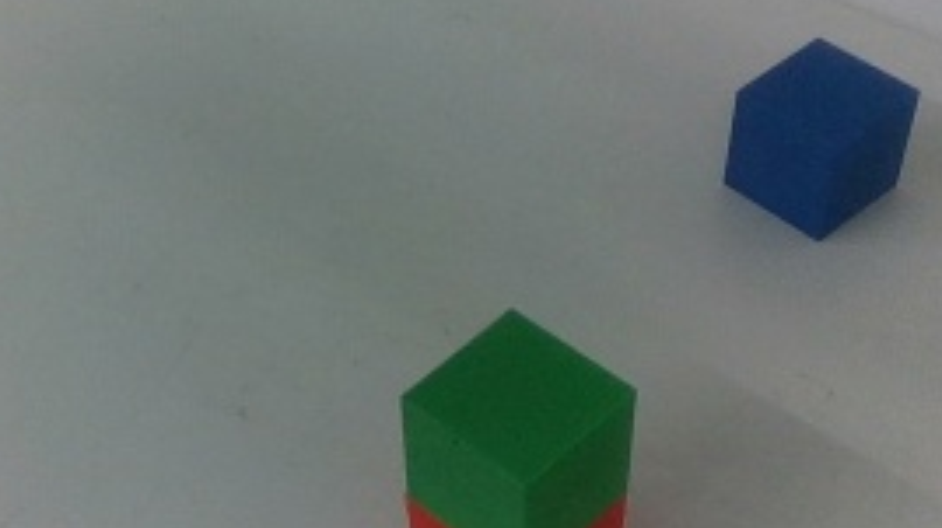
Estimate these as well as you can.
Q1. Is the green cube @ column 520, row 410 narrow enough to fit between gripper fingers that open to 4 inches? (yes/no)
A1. yes

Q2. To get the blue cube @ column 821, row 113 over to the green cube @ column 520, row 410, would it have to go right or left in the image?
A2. left

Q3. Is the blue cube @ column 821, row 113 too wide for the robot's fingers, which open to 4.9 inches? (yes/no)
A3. no

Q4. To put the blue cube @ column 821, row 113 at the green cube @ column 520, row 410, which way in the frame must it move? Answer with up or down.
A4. down

